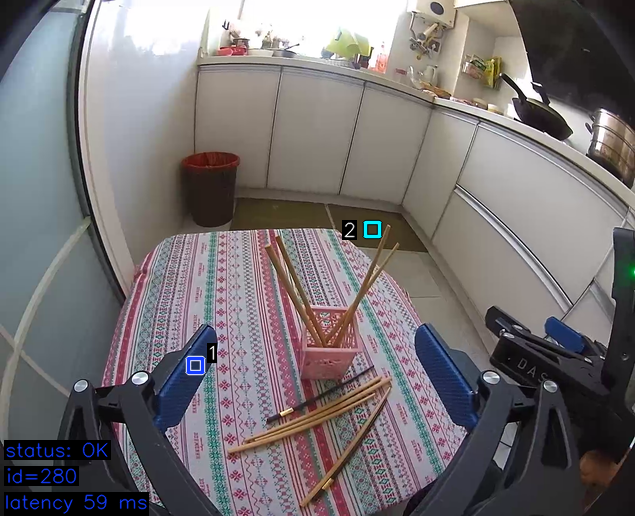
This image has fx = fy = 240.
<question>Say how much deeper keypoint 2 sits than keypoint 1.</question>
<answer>about 47.6 inches</answer>
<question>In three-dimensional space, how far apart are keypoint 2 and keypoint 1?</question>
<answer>about 50.1 inches</answer>
